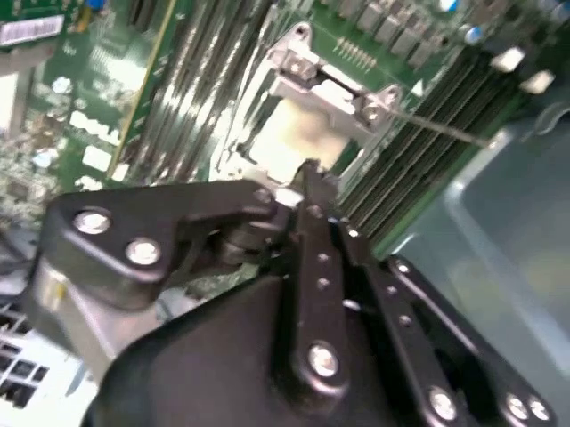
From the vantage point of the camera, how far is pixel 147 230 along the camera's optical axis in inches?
2.95

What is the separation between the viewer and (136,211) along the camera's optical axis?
0.078 m

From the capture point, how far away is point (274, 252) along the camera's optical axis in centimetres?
11.5

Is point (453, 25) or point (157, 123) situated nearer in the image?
point (453, 25)

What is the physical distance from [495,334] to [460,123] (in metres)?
0.108

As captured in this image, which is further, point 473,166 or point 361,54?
point 473,166

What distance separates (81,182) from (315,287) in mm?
187

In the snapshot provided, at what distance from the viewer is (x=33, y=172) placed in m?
0.207

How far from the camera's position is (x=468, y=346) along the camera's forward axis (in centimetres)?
9.3

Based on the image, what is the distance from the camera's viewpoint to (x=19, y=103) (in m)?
0.180

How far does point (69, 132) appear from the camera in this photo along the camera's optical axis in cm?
19.4

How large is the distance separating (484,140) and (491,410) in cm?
15.8

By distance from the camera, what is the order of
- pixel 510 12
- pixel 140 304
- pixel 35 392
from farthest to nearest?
pixel 35 392, pixel 510 12, pixel 140 304

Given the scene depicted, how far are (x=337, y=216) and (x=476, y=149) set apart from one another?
0.386 feet

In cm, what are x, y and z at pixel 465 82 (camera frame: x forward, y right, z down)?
(17.7, 9.2, -6.5)

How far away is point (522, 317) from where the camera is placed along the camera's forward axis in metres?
0.140

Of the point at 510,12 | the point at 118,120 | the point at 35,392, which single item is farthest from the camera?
the point at 35,392

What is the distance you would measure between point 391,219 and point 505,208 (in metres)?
0.065

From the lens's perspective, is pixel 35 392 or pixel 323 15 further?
pixel 35 392

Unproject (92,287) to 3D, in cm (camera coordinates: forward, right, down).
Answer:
(6.8, -3.7, 1.5)

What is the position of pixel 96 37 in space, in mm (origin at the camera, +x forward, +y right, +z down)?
(167, -90, -83)

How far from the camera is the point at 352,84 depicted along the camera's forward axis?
0.176 m
